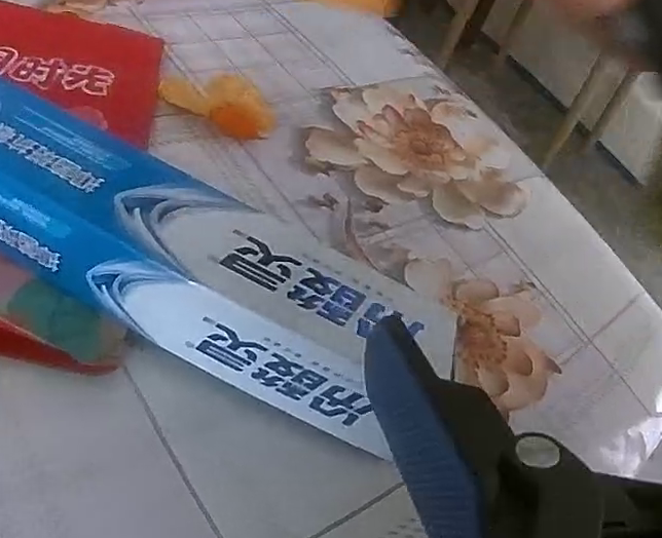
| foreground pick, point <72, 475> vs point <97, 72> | Point <72, 475>. |
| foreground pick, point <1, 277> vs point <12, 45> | Point <1, 277>. |
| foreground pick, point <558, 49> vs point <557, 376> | Point <557, 376>. |
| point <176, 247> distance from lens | 17.6 cm. |
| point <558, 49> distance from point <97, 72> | 165.5 cm. |
